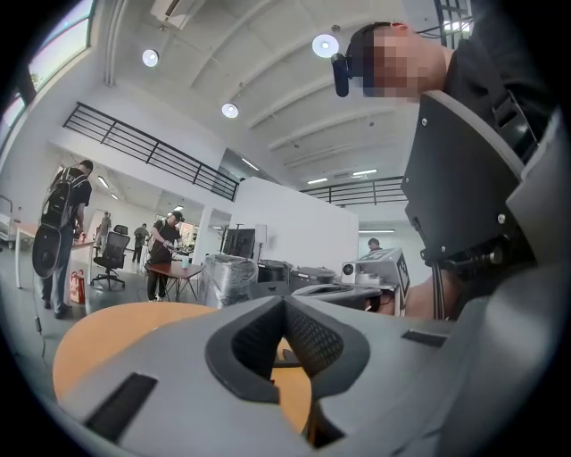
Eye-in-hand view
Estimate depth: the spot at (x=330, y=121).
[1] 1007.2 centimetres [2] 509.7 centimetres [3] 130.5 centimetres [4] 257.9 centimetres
[2]
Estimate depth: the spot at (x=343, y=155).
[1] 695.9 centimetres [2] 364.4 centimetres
[1]
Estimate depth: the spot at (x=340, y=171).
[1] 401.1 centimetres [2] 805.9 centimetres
[2]
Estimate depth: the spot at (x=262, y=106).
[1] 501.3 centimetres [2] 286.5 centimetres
[1]
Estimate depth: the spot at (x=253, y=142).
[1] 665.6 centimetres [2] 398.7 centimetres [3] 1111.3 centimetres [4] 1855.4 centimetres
[1]
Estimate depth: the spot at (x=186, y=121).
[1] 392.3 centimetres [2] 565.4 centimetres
[1]
